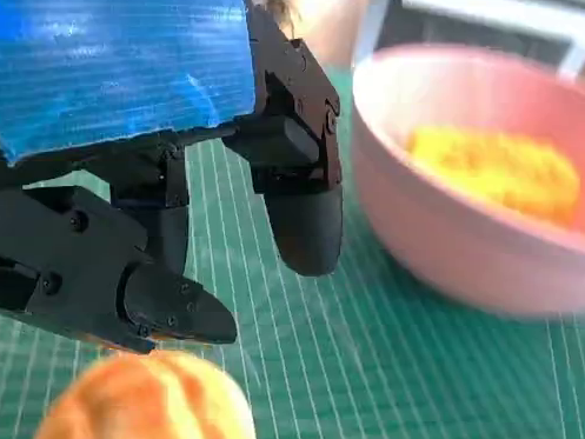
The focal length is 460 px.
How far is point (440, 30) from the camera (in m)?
1.237
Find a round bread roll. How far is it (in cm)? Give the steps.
Position in the image: (161, 416)
Edges: (46, 416), (251, 416)
Span in pixels = 251 - 46 = 205 px
Real span ≈ 7.0 cm
Depth = focal length * real span / span in pixels = 460 * 7.0 / 205 = 15.7 cm
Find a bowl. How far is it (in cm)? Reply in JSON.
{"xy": [499, 260], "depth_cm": 19.6}
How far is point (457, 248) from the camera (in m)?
0.205
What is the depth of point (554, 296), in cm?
20.1
